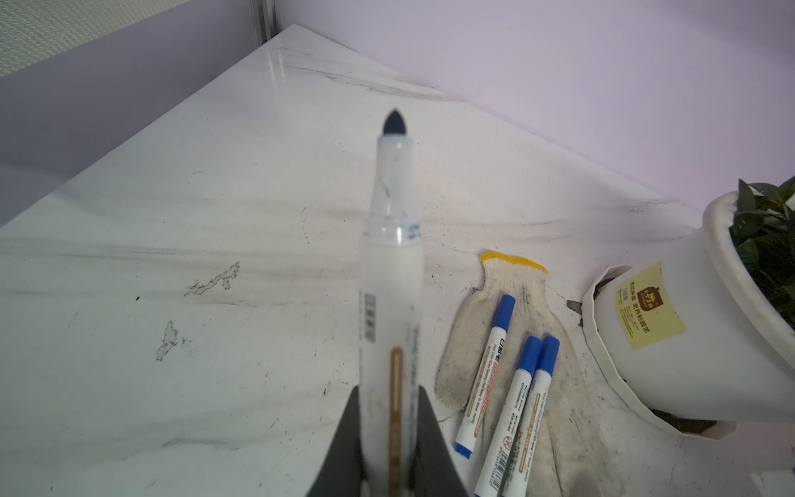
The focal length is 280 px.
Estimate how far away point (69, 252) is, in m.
0.23
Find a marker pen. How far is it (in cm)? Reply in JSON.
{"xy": [487, 371], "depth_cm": 24.2}
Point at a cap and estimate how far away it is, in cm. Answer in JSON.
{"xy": [506, 304], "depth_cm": 27.5}
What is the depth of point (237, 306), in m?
0.24
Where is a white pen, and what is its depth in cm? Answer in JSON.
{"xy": [517, 477], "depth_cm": 21.1}
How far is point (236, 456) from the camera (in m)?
0.19
